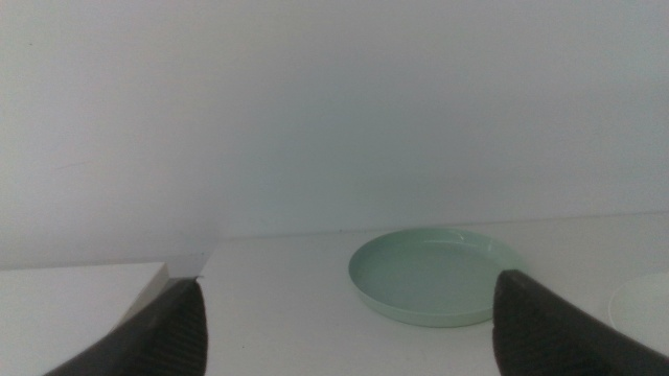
alignment offset from the gripper's centerline to the white bowl seen at (x=648, y=304)	28.3 centimetres right, 18.9 centimetres down
the green bowl seen at (x=434, y=276) separation from fingertips	41.3 centimetres
